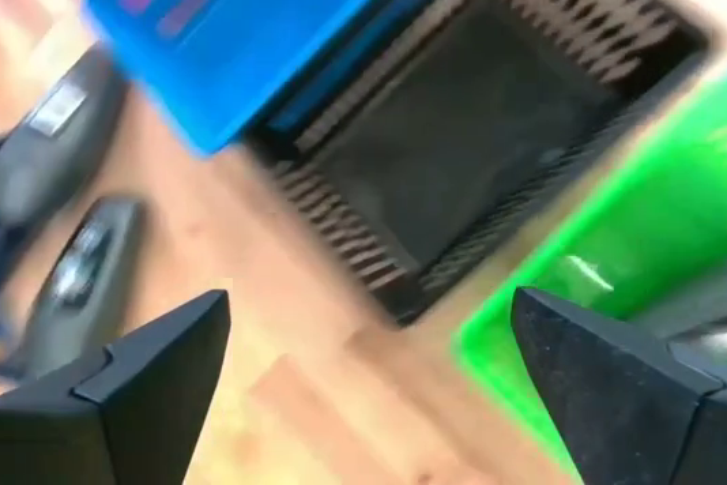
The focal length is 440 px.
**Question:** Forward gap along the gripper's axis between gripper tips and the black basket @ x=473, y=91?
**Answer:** 13.9 cm

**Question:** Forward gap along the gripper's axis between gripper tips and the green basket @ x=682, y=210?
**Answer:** 9.3 cm

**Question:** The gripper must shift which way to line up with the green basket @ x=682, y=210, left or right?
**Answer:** right

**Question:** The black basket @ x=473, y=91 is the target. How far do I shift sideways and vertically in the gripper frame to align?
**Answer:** right 5.6 cm, then up 4.8 cm

